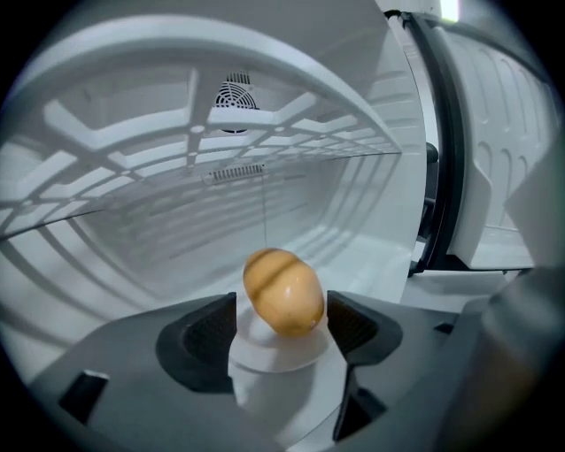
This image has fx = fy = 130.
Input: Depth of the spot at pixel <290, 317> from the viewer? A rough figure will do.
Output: 75 mm.
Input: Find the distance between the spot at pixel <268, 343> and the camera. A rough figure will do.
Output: 100 mm.
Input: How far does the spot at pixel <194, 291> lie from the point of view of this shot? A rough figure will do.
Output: 163 mm.
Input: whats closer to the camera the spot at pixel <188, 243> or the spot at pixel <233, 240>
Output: The spot at pixel <188, 243>.
